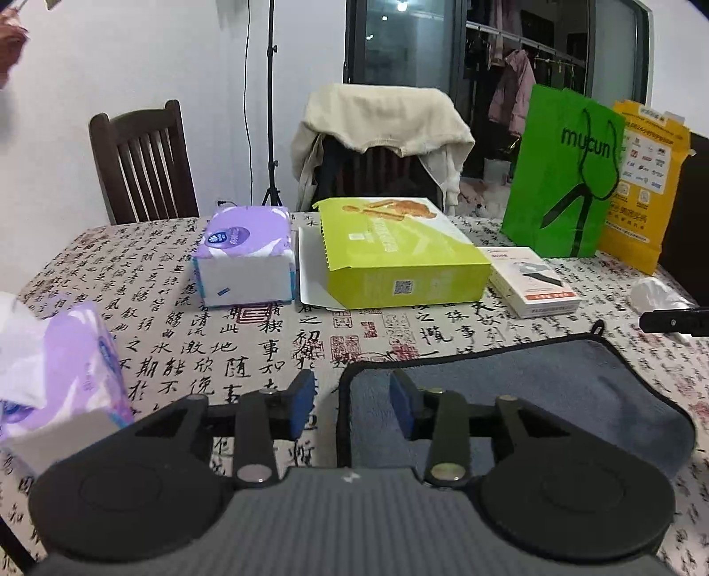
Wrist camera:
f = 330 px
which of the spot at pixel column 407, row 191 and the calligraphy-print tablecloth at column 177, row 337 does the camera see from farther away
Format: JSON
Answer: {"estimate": "spot at pixel column 407, row 191"}
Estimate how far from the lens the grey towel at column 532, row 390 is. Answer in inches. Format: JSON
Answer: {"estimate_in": 9.2}
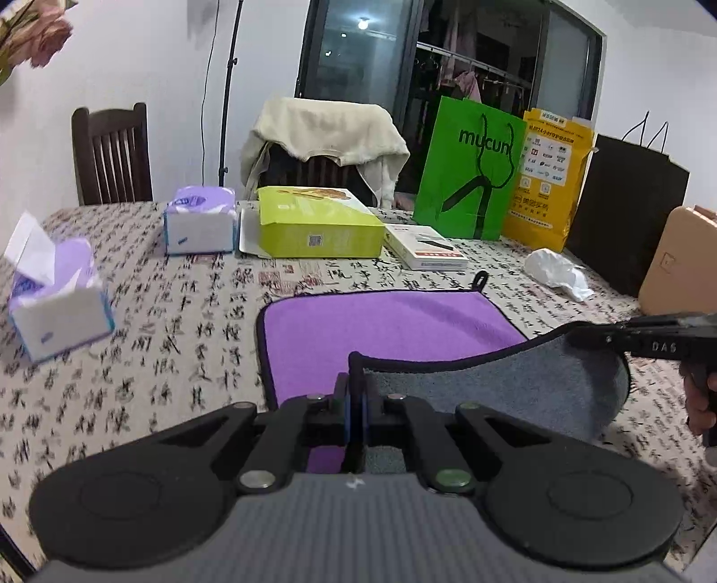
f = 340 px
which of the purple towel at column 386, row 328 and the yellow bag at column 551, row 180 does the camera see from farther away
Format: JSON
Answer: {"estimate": "yellow bag"}
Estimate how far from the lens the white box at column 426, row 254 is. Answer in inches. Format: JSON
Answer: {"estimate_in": 18.5}
